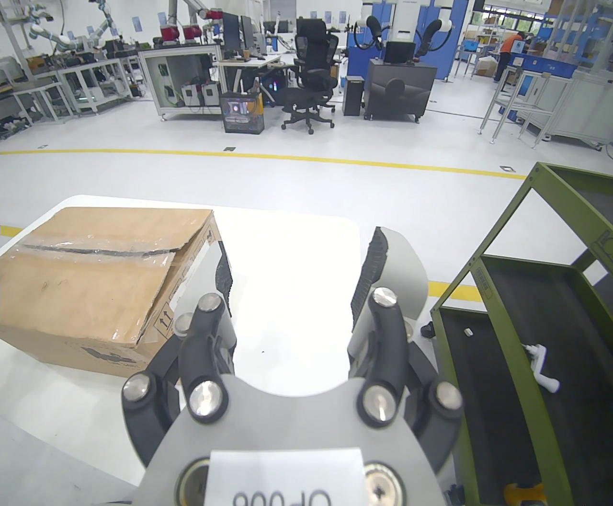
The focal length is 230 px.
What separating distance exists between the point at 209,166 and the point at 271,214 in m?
1.884

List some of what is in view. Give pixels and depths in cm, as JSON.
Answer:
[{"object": "box", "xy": [96, 269], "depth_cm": 31.4}]

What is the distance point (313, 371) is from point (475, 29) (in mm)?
8744

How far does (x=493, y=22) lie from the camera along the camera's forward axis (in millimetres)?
4804

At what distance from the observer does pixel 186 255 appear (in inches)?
13.25

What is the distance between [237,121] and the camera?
110.39 inches

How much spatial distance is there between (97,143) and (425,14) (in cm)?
454.6

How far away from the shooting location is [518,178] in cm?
208.2

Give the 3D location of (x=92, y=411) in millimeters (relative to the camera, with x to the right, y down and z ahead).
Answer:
(-309, 251, 325)

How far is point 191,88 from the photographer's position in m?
2.998

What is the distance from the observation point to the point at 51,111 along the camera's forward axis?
3.407 metres

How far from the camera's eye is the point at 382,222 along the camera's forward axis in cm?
160.9

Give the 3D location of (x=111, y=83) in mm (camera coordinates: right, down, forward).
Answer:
(-3413, -3017, 3985)

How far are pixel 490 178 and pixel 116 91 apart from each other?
6.070 metres

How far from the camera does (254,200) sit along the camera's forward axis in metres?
1.812

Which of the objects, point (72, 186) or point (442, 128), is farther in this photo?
point (442, 128)

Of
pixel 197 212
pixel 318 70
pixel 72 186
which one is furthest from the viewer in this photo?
pixel 318 70
